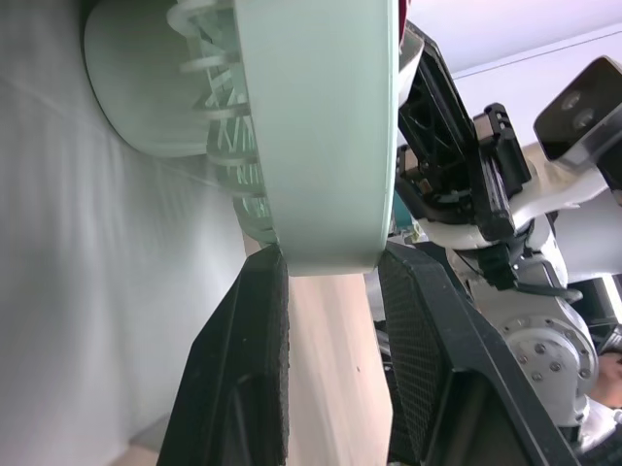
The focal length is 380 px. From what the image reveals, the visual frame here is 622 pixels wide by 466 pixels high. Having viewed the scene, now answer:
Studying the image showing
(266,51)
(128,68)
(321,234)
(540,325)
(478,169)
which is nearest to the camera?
(266,51)

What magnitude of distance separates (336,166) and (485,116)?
0.464 ft

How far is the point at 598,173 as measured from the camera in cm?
16.6

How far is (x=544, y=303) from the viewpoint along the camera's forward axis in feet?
0.704

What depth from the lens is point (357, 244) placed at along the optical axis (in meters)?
0.085

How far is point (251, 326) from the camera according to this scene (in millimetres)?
66

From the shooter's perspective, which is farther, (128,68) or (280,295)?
(128,68)

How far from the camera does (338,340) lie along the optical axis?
37.6 centimetres

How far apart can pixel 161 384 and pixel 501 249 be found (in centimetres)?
17.2

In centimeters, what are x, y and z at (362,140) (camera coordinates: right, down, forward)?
(0.9, -1.6, 6.9)

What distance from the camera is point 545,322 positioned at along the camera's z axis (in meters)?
0.213

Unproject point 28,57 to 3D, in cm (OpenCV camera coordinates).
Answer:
(-7.1, -4.3, 9.4)

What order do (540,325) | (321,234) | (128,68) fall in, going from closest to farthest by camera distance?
(321,234) → (128,68) → (540,325)

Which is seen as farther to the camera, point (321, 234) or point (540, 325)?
point (540, 325)

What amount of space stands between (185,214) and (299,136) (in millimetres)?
95

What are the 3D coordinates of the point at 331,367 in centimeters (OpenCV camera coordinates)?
(1.6, 11.7, 32.8)

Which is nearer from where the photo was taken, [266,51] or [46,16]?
[266,51]

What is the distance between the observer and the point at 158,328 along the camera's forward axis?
118 mm

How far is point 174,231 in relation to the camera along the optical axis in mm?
140

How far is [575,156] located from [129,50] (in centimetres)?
17.8

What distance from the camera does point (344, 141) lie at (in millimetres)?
69

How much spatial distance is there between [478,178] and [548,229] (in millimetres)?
73

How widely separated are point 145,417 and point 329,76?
0.100 m
